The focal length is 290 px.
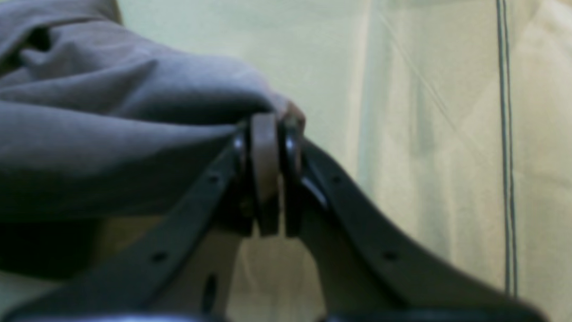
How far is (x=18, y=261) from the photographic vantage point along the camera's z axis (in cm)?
17.5

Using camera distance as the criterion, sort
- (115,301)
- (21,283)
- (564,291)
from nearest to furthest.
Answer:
(115,301)
(21,283)
(564,291)

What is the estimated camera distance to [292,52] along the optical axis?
0.262 metres

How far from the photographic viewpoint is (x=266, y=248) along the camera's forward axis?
0.710 ft

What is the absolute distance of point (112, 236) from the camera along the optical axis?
7.36 inches

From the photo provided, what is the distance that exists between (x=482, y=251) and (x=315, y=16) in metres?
0.249

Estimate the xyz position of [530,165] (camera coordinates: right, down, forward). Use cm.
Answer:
(21.6, 0.4, 26.0)

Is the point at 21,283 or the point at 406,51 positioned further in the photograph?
the point at 406,51

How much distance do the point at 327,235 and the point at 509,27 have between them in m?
0.347

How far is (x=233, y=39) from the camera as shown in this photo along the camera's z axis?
25.7 cm

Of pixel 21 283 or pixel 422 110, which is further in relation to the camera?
pixel 422 110

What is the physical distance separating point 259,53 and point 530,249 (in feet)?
0.918

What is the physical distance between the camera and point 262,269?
21.1cm

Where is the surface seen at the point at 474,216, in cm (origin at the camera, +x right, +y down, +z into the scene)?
(15.4, 4.5, 24.2)

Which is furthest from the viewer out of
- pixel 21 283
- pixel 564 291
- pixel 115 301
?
pixel 564 291

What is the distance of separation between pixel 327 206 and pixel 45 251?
0.199m

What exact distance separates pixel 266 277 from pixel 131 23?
240 millimetres

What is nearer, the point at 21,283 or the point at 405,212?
the point at 21,283

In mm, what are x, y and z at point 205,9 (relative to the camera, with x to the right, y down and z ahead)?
(-74, -139, 261)

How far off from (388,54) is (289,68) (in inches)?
3.79

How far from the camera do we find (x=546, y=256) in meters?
0.242

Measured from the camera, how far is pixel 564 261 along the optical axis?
9.56 inches

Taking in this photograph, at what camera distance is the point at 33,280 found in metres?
0.175
